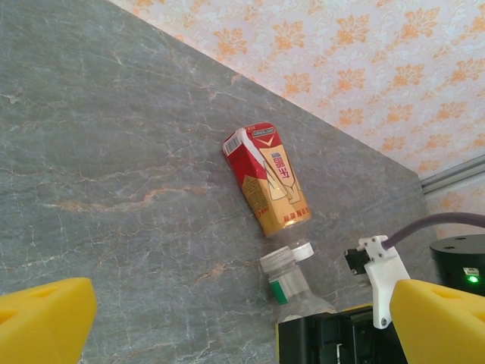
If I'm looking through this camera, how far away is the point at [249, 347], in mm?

322 mm.

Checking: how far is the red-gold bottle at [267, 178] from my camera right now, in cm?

36 cm.

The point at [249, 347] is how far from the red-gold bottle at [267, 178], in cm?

19 cm.

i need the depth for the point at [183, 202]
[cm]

35 cm.

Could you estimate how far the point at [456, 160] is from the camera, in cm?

70 cm.

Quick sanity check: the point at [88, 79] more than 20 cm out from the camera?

Yes.

